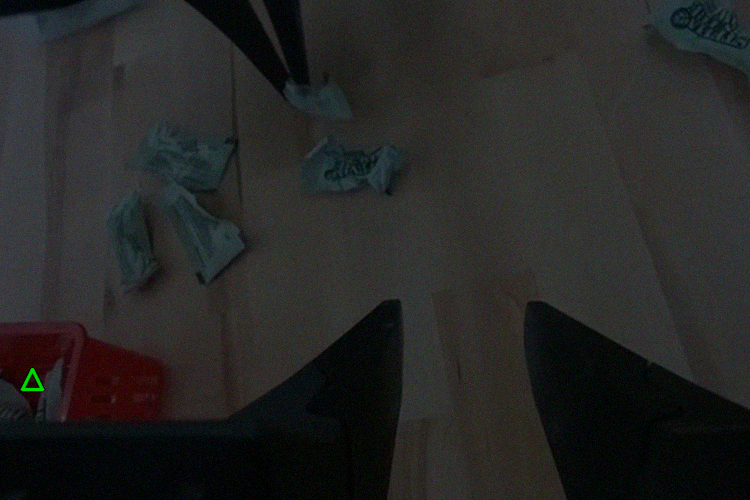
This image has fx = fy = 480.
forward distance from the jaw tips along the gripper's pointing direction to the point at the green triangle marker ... 4.2 inches.
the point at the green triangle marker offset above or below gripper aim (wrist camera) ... 3.8 inches down.
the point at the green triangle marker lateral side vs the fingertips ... Left.
